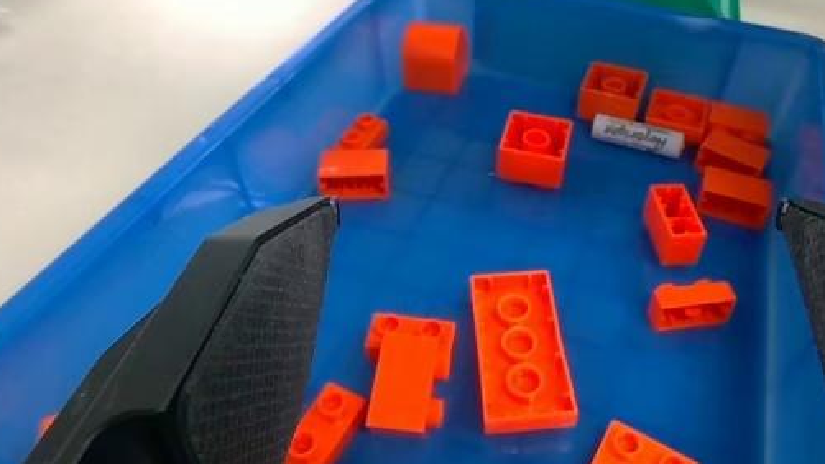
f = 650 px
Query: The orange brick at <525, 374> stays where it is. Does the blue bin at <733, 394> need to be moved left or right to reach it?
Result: left
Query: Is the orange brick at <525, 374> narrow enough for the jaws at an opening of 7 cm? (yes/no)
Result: yes
